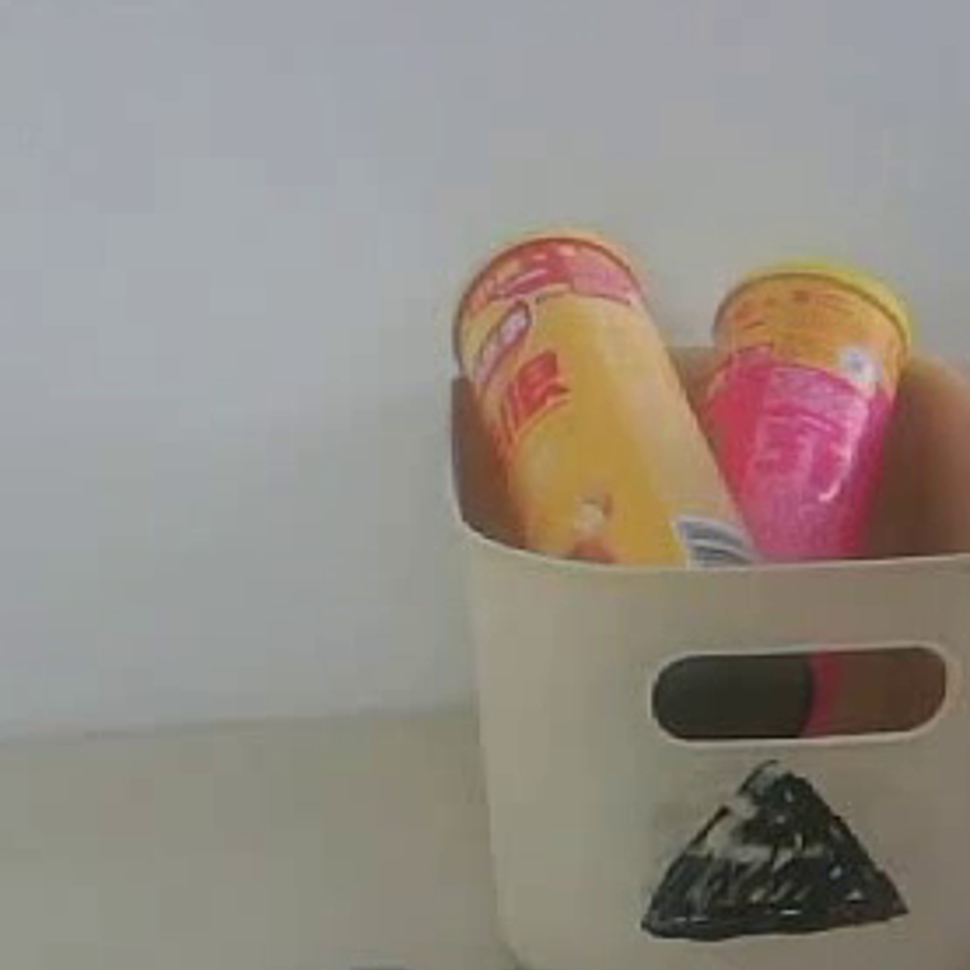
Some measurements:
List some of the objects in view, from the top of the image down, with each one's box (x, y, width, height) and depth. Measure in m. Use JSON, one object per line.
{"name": "orange chip canister", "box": [455, 231, 298, 336], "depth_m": 0.523}
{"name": "orange chip canister", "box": [704, 263, 206, 297], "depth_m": 0.573}

